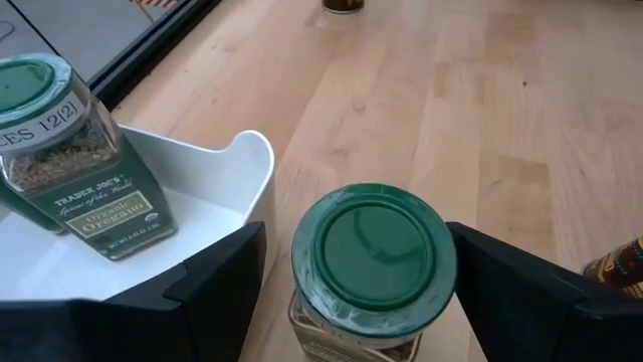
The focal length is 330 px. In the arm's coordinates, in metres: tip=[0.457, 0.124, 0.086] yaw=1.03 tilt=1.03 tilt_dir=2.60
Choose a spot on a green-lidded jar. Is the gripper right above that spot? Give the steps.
Green-lidded jar: pixel (373, 269)
Spot straight below the gripper: (354, 241)
Offset right in the image ≈ 0.002 m
Offset up in the image ≈ -0.020 m
Image right, in the arm's axes = (cos(yaw), sin(yaw)) = (cos(1.03), sin(1.03)) = (0.515, 0.857)
Image up, in the arm's axes = (-sin(yaw), cos(yaw)) = (-0.857, 0.515)
Move = offset right × image right + offset up × image up = 0.002 × (0.515, 0.857) + (-0.020) × (-0.857, 0.515) = (0.018, -0.009) m
Target = tip + move = (0.457, 0.124) + (0.018, -0.009) = (0.475, 0.115) m
Distance to move = √(0.018² + (-0.009)²) = 0.02012 m
Lined up (within 0.02 m)? 0.02012 ≥ 0.02, so no
